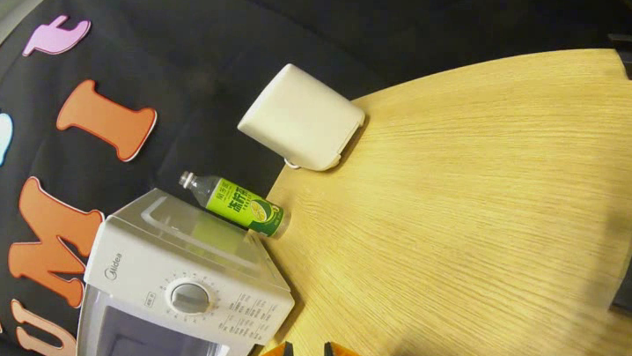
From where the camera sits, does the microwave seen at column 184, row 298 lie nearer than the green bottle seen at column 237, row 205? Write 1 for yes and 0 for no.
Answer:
1
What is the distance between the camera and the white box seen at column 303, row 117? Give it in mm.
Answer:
~398 mm
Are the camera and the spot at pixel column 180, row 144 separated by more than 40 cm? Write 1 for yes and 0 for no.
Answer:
1
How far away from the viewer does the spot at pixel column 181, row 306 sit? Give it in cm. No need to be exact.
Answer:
~24 cm
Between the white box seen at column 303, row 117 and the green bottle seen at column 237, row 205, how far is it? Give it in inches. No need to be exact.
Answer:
~8 in
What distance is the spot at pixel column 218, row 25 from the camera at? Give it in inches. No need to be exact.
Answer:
~26 in
